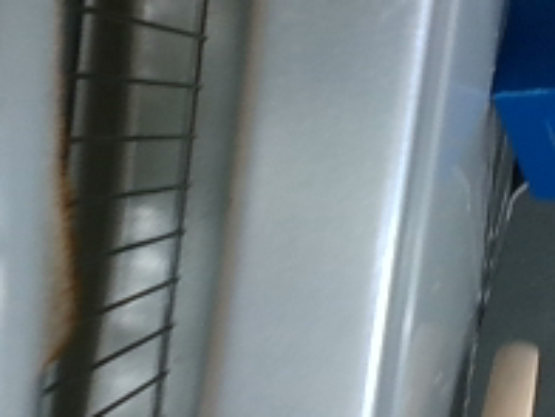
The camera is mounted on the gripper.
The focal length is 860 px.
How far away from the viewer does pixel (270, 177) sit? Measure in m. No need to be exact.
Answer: 0.12 m
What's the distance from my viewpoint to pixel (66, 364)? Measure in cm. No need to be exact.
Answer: 36 cm
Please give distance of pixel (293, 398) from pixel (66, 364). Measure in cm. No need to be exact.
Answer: 26 cm
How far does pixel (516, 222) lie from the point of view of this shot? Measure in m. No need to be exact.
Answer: 0.44 m
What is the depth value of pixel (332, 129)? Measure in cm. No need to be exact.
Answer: 11 cm
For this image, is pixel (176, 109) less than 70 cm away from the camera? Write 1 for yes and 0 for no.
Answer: 1
